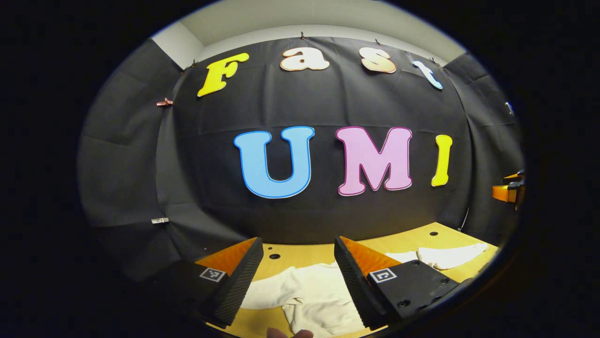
Operator: Find out if the surface at (x=274, y=235) is farther than 10 in from the camera
Return a boolean.
Robot: True
Operator: what is distance of the surface at (x=303, y=180) to the camera
Answer in a sentence.
Robot: By my estimate, the surface at (x=303, y=180) is 24.0 in from the camera.
Operator: In terms of distance to the camera, which is greater: the surface at (x=245, y=246) or the surface at (x=215, y=169)? Answer in a sentence.
Robot: Between the surface at (x=215, y=169) and the surface at (x=245, y=246), the one that lies farther from the camera is the surface at (x=215, y=169).
Operator: Ranking the surface at (x=321, y=273) and the surface at (x=191, y=220) by distance from the camera, which comes out farther? Answer in a sentence.
Robot: Ranking the surface at (x=321, y=273) and the surface at (x=191, y=220) by depth, the farther comes out as the surface at (x=191, y=220).
